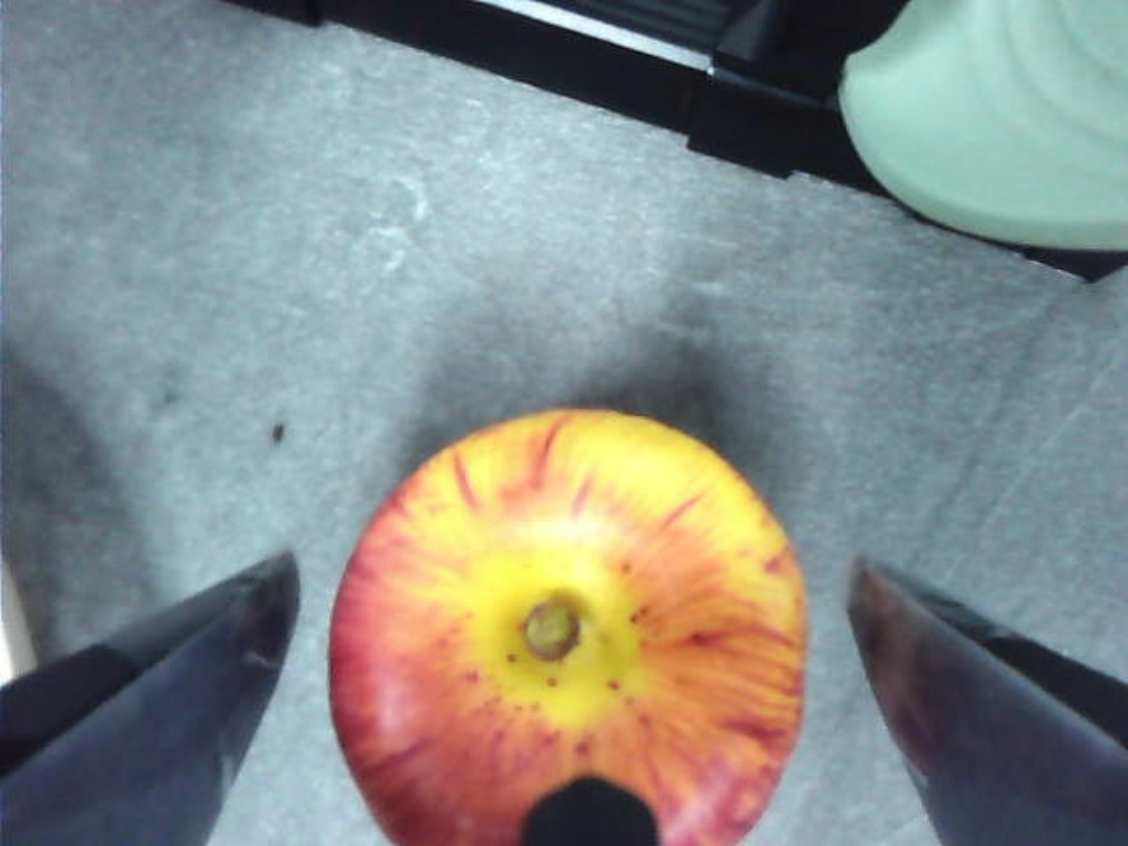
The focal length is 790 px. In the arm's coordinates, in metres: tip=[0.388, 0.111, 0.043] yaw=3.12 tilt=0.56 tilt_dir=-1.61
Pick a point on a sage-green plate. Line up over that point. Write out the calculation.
Sage-green plate: pixel (996, 115)
Where the gripper would land: (577, 573)
Error right in the picture ~ 0.063 m
Error up in the picture ~ 0.069 m
Picture right, in the arm's axes = (cos(yaw), sin(yaw)) = (cos(3.12), sin(3.12)) = (-1.000, 0.022)
Picture up, in the arm's axes = (-sin(yaw), cos(yaw)) = (-0.022, -1.000)
Move = error right * picture right + error up * picture up = 0.063 * (-1.000, 0.022) + 0.069 * (-0.022, -1.000) = (-0.065, -0.068) m
Goal = tip + move = (0.388, 0.111) + (-0.065, -0.068) = (0.323, 0.043) m
Distance to move = sqrt((-0.065)**2 + (-0.068)**2) = 0.094 m
Already lined up (within 0.02 m)? 0.094 >= 0.02, so no
